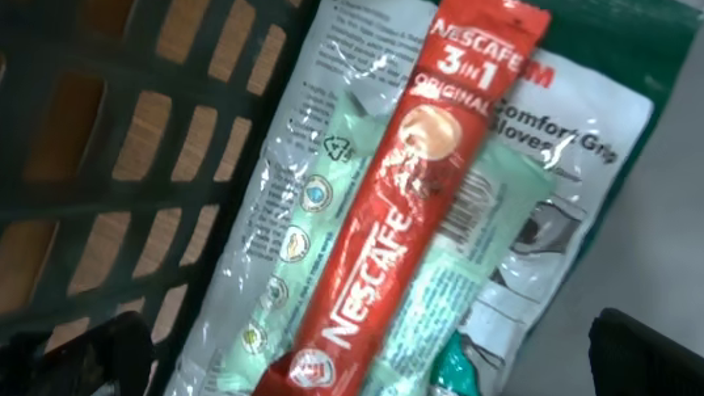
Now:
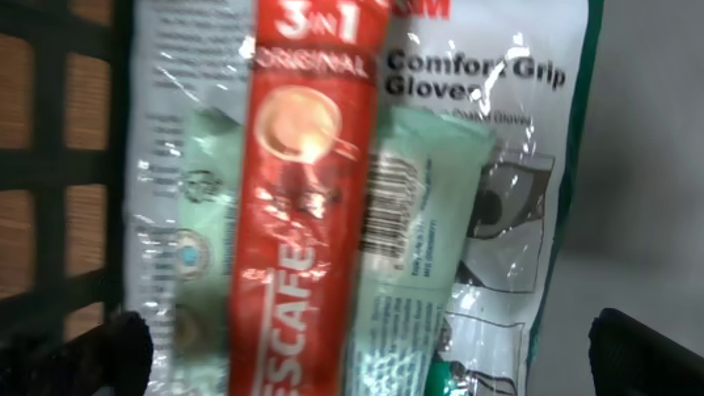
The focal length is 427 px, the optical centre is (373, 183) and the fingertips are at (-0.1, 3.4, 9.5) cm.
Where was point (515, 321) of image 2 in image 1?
[520, 319]
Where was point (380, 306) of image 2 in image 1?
[438, 273]
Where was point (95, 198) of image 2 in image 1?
[245, 130]
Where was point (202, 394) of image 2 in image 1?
[289, 292]
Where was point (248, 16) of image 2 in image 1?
[403, 37]
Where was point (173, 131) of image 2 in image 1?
[318, 101]
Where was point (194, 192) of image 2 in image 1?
[335, 152]
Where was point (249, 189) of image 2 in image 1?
[379, 163]
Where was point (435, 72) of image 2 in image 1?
[523, 123]
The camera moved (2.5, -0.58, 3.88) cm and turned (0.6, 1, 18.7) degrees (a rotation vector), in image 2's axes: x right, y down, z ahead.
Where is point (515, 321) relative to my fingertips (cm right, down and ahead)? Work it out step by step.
Match in image 1: (520, 319)
Lens distortion: small
Without the rotation = (520, 319) rotated by (-0.6, -1, -18.7) degrees = (549, 270)
Shift in y = 270 - 321 = -51 px
Pixels from centre = 270 - 183 = 87 px
Depth = (focal length · move down - pixels from centre · move ahead) / shift = (427 · (-0.58) - 87 · 3.88) / (-51) = (-247.66 - 337.56) / (-51) = -585.22 / (-51) = 11.5 cm
Right of the camera = (x - centre x) · depth / focal length = (515 - 373) · 11.5 / 427 = 3.8 cm
Down from the camera = (y - centre y) · depth / focal length = (321 - 183) · 11.5 / 427 = 3.7 cm
Offset = (right, down, depth) - fingertips = (3.8, 3.7, 11.5) - (-0.1, 3.4, 9.5) = (3.9, 0.3, 2.0) cm
Would the fingertips close on that exact spot? no
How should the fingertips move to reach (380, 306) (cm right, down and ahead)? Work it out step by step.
Match in image 1: (438, 273)
Lens distortion: small
Without the rotation = (438, 273) rotated by (-0.6, -1, -18.7) degrees = (457, 253)
Shift in x = 457 - 380 = 77 px
Pixels from centre = 457 - 373 = 84 px
Depth = (focal length · move right - pixels from centre · move ahead) / shift = (427 · 2.5 - 84 · 3.88) / 77 = (1067.5 - 325.92) / 77 = 741.58 / 77 = 9.6 cm
Right of the camera = (x - centre x) · depth / focal length = (380 - 373) · 9.6 / 427 = 0.2 cm
Down from the camera = (y - centre y) · depth / focal length = (306 - 183) · 9.6 / 427 = 2.8 cm
Offset = (right, down, depth) - fingertips = (0.2, 2.8, 9.6) - (-0.1, 3.4, 9.5) = (0.3, -0.6, 0.1) cm
Would the fingertips close on that exact spot? yes
